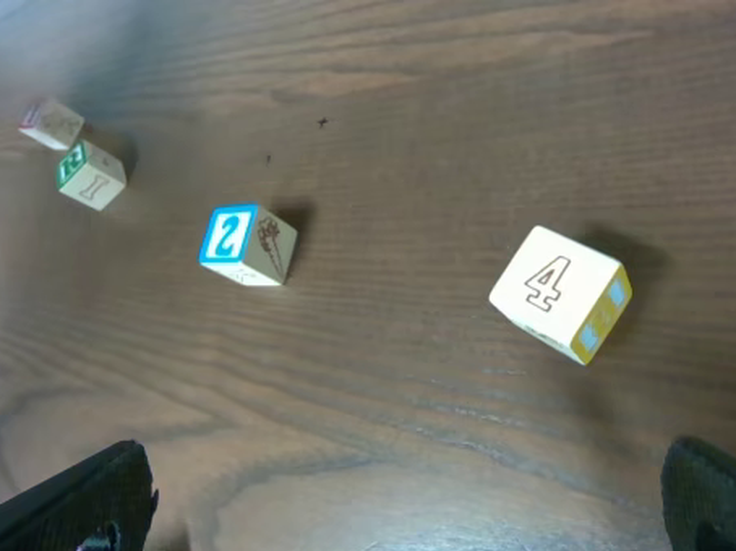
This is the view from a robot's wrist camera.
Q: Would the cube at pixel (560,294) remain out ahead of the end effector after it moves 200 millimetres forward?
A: no
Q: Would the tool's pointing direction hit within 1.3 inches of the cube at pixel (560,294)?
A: no
